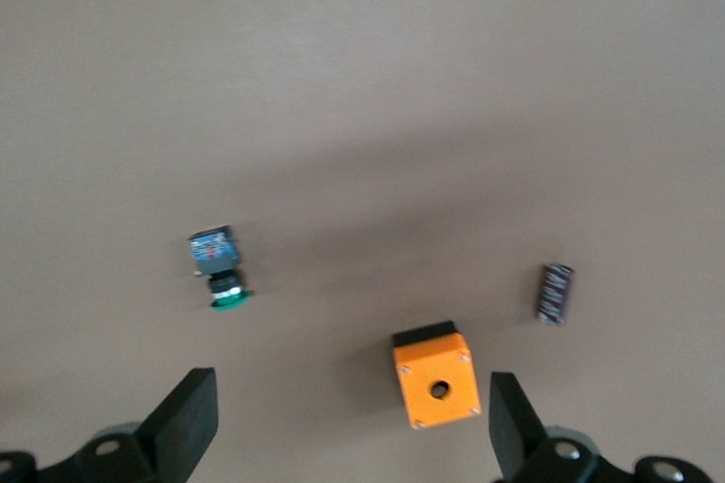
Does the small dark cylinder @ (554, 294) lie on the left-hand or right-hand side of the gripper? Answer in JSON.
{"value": "right"}
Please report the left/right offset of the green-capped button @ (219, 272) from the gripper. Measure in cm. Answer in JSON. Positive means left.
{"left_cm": 15.3}
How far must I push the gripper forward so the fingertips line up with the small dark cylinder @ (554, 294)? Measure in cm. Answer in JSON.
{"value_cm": 32.6}
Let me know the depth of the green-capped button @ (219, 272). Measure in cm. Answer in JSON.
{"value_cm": 45.9}
